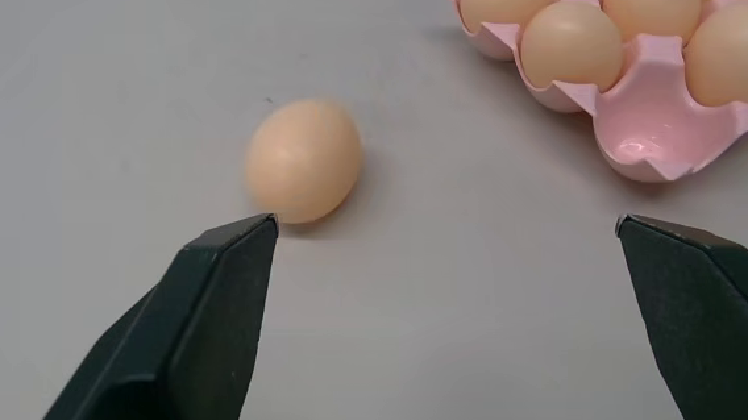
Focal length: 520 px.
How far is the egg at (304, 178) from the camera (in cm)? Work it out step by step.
True span ~ 4.4 cm
Endpoints: (304, 100), (304, 223)
Apparent span = 223 - 100 = 123 px
Distance = focal length * true span / apparent span = 520 * 4.4 / 123 = 18.6 cm
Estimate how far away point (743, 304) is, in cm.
6.7
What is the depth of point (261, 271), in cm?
9.2
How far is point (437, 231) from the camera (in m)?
0.189
